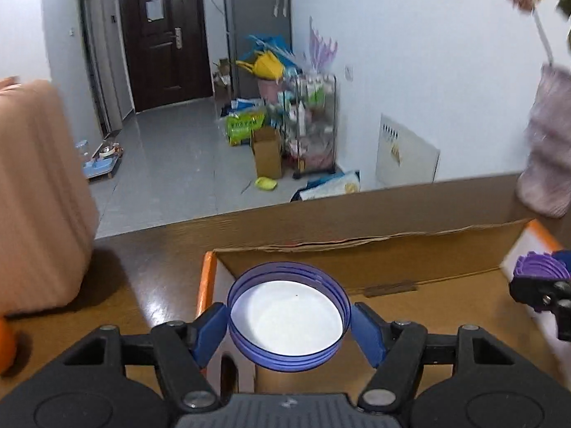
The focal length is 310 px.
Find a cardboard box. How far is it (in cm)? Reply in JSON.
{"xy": [265, 143], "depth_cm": 189.4}
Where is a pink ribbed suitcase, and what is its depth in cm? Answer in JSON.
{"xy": [29, 209], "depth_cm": 19.7}
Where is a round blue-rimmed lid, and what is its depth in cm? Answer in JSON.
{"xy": [286, 271], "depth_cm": 16.5}
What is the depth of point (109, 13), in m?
2.67
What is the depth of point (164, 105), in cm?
398.0
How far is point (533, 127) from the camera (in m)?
0.36
